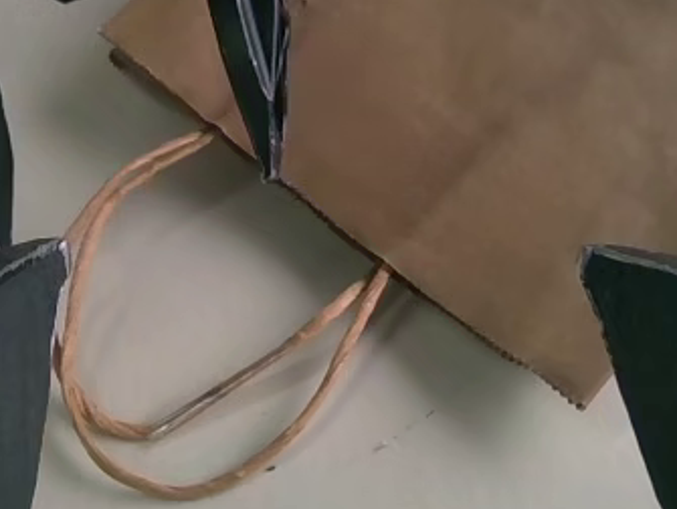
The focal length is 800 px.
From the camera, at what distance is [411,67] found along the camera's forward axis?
0.243 m

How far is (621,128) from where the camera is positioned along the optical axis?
0.224m

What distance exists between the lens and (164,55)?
263mm

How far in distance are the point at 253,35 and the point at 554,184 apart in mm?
93

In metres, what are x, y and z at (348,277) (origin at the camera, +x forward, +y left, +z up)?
(0.236, -0.003, -0.006)

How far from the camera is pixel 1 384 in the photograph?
3.01 inches

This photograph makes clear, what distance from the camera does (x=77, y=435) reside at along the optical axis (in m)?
0.214

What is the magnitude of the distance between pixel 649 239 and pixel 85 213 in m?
0.153

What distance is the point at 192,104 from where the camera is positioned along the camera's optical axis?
0.259m

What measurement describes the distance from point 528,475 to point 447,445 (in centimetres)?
2.0

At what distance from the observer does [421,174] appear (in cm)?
23.7

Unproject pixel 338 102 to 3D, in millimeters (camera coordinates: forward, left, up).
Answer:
(248, 0, 48)

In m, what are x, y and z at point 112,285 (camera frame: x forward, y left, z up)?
(0.236, 0.068, -0.009)

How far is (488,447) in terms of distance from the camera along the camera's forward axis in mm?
210

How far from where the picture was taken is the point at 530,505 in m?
0.202

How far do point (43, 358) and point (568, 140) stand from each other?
0.172m

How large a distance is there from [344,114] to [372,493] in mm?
111

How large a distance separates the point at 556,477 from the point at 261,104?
11.7cm
